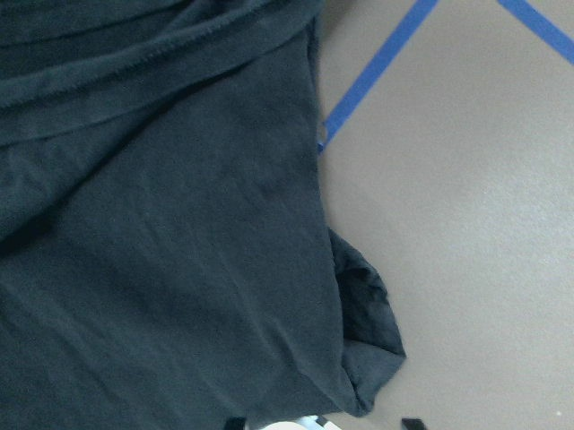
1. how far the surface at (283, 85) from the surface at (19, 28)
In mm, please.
155 mm.
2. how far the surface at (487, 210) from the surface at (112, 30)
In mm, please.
240 mm.
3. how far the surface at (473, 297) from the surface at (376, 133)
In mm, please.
116 mm.
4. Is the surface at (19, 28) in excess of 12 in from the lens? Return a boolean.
False
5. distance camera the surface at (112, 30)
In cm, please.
23 cm.
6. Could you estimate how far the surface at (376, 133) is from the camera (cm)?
24 cm.
